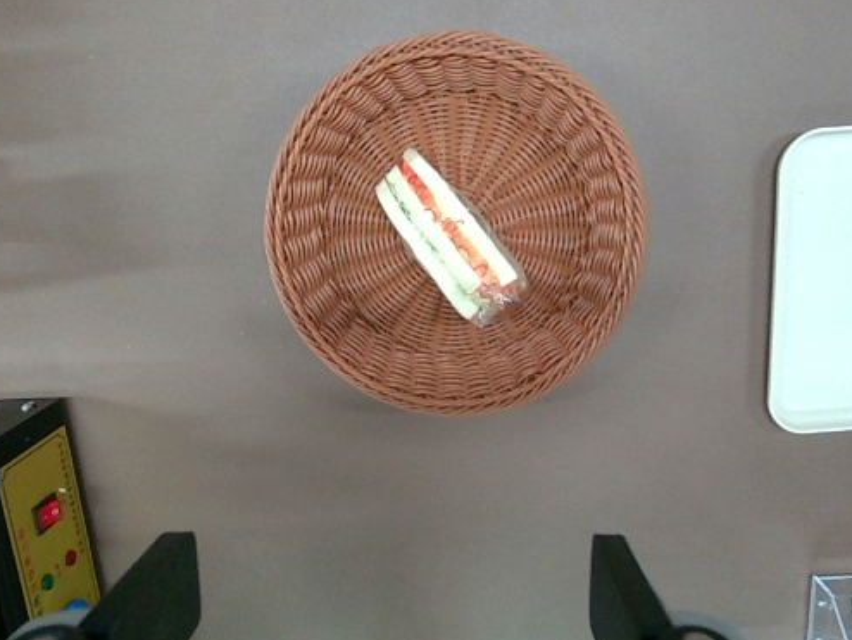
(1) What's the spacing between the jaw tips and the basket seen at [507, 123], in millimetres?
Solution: 434 millimetres
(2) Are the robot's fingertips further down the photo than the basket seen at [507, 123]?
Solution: yes
